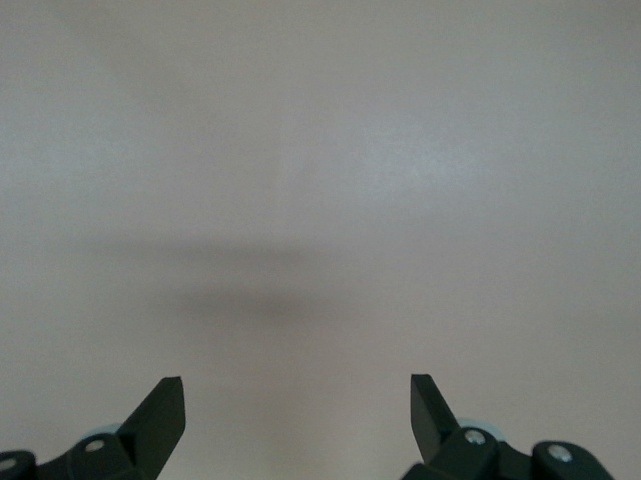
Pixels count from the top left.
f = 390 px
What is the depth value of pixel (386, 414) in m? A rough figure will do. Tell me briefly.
Somewhere near 0.62 m.
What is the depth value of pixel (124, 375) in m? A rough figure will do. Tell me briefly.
Somewhere near 0.64 m.
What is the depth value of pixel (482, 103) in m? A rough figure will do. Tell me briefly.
Somewhere near 0.55 m.
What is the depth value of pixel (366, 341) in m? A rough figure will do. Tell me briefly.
Somewhere near 0.60 m.
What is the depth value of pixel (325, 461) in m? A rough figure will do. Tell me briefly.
Somewhere near 0.63 m.
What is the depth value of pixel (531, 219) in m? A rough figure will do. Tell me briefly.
Somewhere near 0.57 m.
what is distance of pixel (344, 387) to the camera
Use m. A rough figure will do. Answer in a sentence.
It's 0.62 m away.
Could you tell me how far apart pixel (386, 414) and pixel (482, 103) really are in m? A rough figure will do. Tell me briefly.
About 0.50 m apart.
